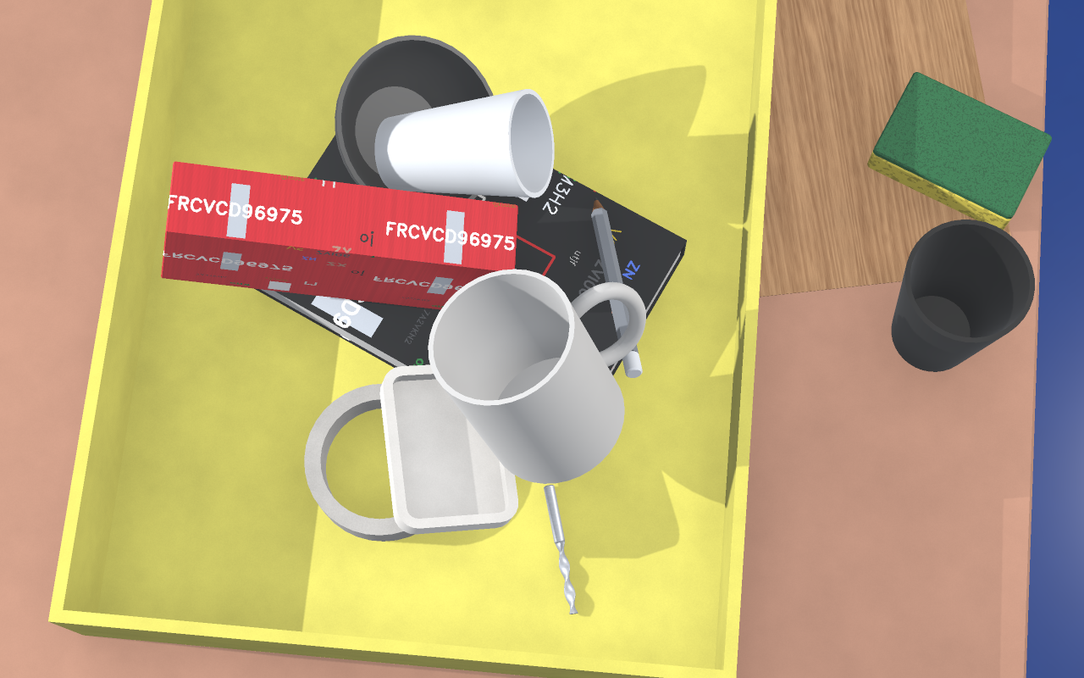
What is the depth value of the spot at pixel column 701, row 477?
Approximately 1093mm
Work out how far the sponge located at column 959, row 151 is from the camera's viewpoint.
Approximately 1120mm
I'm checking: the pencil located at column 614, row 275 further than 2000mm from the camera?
No
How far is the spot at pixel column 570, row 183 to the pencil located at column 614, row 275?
Approximately 83mm
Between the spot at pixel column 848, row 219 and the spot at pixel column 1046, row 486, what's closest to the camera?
The spot at pixel column 848, row 219
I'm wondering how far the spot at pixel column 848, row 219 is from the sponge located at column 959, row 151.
Approximately 83mm
